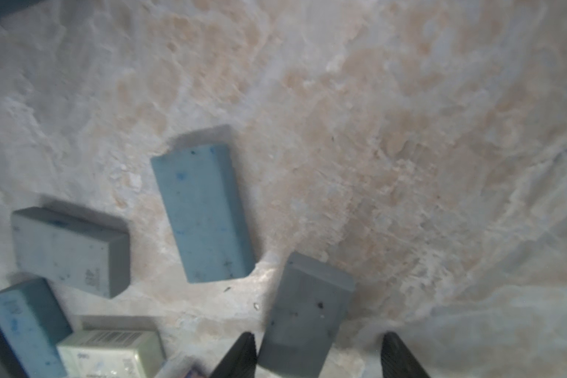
Operator: If the pale grey block eraser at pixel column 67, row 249 tows the marble behind it, which way is the pair heading in the image, right or left?
(A) left
(B) right
Robot: A
Operator: If this photo is mirrored horizontally, which side of the marble will the pale grey block eraser be on, left or right?
(A) right
(B) left
Robot: A
Operator: Rotating the picture 90 degrees counterclockwise, which would sit farther left, the marble or the pale grey block eraser?
(A) the marble
(B) the pale grey block eraser
Robot: A
